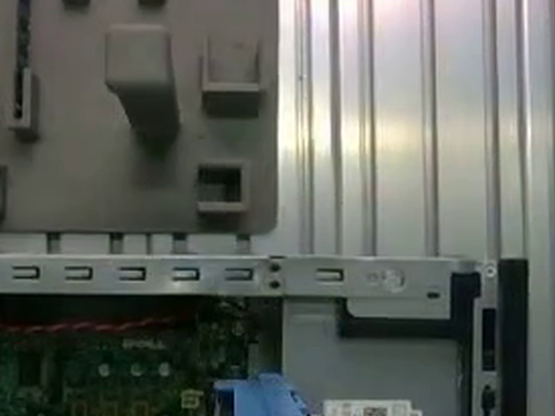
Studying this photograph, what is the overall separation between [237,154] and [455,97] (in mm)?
146

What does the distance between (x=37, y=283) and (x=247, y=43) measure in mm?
246

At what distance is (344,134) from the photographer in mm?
521

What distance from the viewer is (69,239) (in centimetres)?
49.4

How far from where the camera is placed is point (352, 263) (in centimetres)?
33.6

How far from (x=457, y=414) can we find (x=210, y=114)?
248mm

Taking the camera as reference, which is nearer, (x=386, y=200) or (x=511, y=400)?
(x=511, y=400)

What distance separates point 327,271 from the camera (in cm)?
33.5

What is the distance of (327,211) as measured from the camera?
0.52m

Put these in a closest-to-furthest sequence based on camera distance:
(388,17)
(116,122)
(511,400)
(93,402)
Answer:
(511,400)
(93,402)
(116,122)
(388,17)

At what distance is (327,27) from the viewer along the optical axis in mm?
528

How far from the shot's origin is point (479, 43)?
536 millimetres

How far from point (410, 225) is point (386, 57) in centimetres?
10.9

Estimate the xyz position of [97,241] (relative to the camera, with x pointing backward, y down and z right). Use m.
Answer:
(-0.494, 0.021, -0.112)

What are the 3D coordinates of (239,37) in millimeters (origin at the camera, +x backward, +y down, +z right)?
(-513, -106, -25)

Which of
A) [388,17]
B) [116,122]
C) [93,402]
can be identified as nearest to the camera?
[93,402]

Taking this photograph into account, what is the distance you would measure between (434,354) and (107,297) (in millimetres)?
214

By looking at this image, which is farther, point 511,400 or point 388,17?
point 388,17

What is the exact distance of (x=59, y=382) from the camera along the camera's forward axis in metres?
0.47

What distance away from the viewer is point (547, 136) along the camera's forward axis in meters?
0.53

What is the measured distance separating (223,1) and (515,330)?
0.28m

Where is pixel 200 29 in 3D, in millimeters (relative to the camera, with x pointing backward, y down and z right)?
(-510, -111, -49)
